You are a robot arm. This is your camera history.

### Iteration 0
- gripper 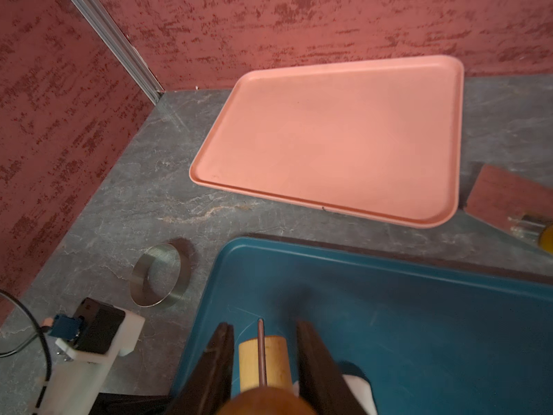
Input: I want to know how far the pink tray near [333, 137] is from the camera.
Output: 0.359 meters
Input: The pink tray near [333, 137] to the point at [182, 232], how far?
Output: 0.273 meters
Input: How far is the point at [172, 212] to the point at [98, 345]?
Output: 0.236 meters

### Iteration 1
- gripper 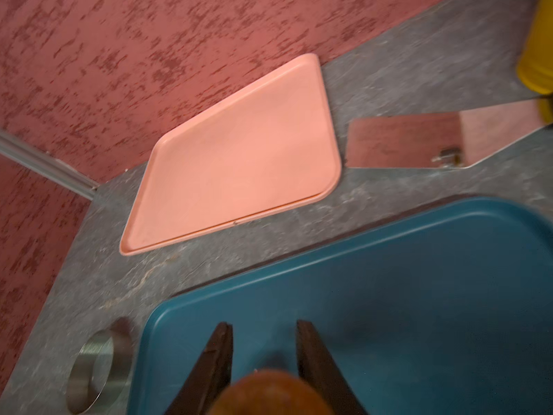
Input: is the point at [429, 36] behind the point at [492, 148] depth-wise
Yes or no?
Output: Yes
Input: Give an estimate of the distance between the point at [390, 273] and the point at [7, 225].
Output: 0.737 meters
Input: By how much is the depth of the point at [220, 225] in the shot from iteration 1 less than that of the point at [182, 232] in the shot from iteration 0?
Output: 0.064 meters

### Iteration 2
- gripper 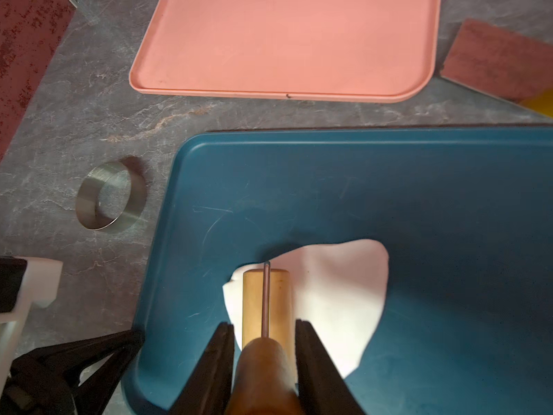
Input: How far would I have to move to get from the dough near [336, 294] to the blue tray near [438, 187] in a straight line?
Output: 0.122 meters
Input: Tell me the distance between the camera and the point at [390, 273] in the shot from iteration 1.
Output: 0.195 meters
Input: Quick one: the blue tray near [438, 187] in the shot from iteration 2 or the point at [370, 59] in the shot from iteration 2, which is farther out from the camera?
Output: The point at [370, 59] in the shot from iteration 2
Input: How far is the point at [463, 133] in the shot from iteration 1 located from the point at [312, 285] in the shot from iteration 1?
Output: 0.188 meters
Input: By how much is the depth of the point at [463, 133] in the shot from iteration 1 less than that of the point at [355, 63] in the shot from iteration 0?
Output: 0.182 meters
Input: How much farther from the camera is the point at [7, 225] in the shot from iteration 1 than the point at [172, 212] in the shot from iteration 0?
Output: 0.088 meters
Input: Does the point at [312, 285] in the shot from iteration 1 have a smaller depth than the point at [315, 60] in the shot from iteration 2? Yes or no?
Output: Yes
